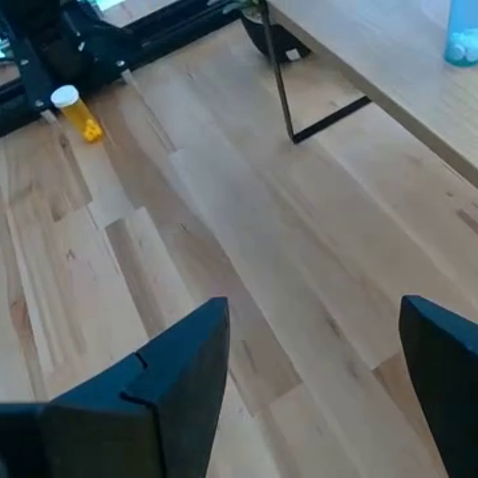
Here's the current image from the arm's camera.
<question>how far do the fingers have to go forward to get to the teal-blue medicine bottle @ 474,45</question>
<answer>approx. 15.7 cm</answer>
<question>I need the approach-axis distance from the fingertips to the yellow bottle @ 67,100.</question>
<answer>approx. 36.4 cm</answer>
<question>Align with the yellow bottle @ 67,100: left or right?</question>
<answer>left</answer>
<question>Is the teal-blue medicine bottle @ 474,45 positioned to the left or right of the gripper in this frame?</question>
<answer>right</answer>
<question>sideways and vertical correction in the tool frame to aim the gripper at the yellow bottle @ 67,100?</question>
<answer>left 23.1 cm, up 3.5 cm</answer>
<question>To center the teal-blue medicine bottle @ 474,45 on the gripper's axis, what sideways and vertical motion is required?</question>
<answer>right 9.3 cm, up 7.3 cm</answer>
